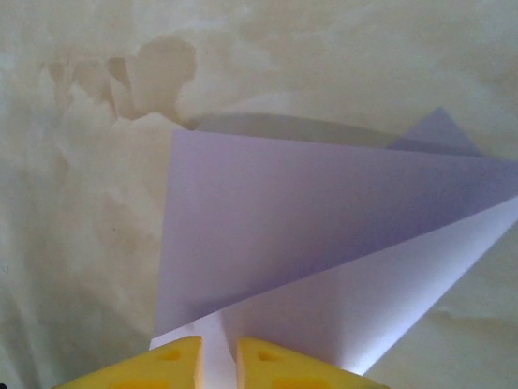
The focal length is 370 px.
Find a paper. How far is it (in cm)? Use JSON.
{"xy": [315, 248], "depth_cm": 9.2}
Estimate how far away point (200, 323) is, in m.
0.116
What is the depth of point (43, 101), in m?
0.155
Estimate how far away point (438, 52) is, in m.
0.076
